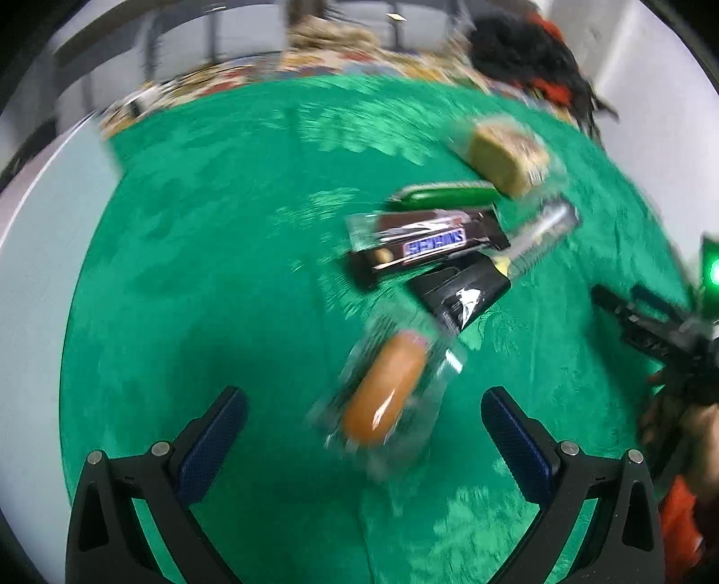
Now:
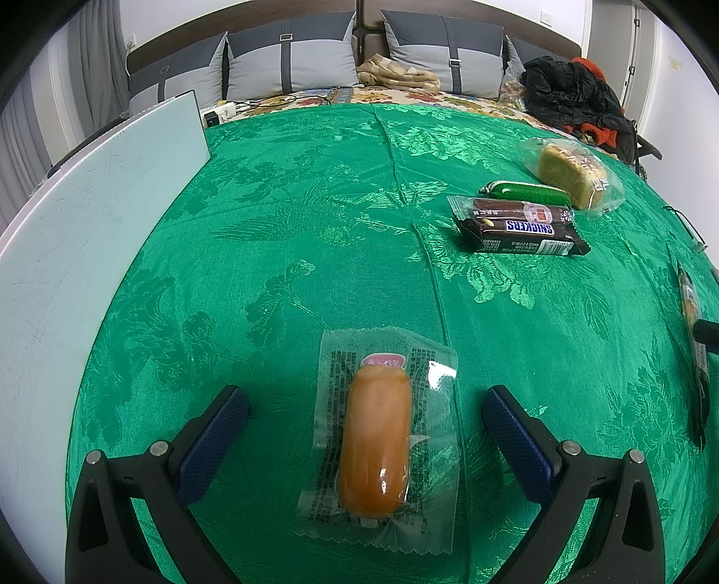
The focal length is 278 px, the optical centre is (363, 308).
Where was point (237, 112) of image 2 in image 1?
[162, 95]
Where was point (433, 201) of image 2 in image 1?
[336, 217]
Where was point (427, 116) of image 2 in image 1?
[349, 90]
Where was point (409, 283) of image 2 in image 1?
[301, 333]
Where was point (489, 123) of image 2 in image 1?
[422, 92]
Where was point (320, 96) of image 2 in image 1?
[247, 65]
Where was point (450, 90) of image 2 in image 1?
[390, 46]
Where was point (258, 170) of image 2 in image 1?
[166, 191]
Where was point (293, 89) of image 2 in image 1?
[220, 60]
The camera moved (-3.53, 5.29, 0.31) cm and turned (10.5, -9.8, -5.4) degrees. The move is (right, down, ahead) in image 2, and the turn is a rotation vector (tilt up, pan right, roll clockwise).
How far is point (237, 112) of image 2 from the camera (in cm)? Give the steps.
Same point in image 1: (162, 95)
Lens distortion: too large to triangulate
Estimated depth ≈ 68.9 cm
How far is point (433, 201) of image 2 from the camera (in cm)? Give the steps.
Same point in image 1: (336, 217)
Lens distortion: too large to triangulate
Estimated depth ≈ 19.7 cm
